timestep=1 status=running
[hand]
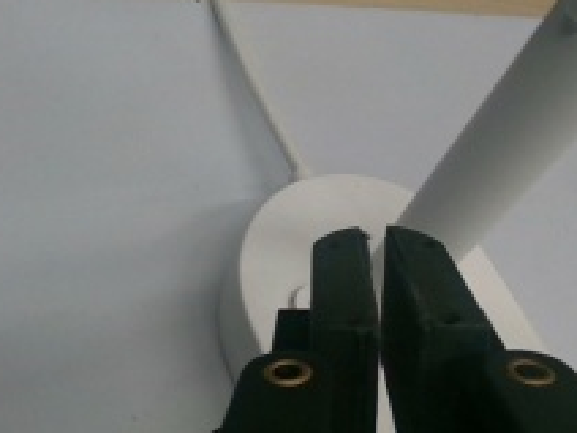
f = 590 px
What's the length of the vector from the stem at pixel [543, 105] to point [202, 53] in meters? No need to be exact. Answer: 0.19 m or so.
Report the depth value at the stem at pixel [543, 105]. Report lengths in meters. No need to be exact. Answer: It's 0.12 m away.
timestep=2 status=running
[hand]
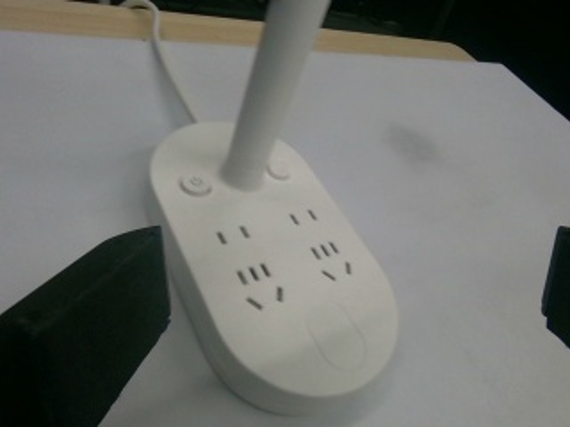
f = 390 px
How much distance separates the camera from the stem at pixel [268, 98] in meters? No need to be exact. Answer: Estimated at 0.18 m.
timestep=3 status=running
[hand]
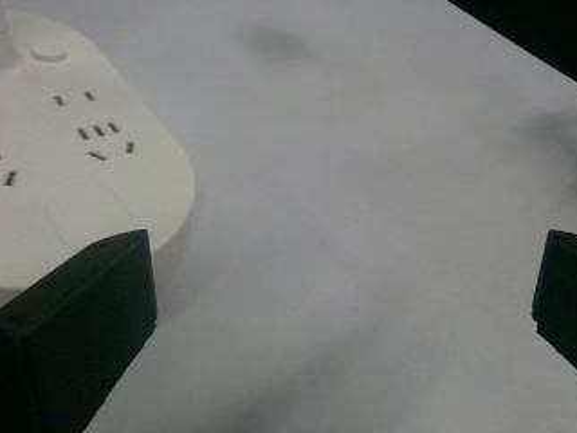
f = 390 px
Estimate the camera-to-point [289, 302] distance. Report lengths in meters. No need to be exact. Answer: 0.18 m.
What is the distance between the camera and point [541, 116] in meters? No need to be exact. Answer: Approximately 0.39 m.
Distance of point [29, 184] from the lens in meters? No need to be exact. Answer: Roughly 0.15 m from the viewpoint.
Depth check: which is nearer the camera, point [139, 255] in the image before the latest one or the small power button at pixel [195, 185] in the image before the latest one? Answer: Should be point [139, 255] in the image before the latest one.
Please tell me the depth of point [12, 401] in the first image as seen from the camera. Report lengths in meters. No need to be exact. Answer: The camera is 0.17 m from point [12, 401] in the first image.
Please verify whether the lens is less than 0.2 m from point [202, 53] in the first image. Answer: No.
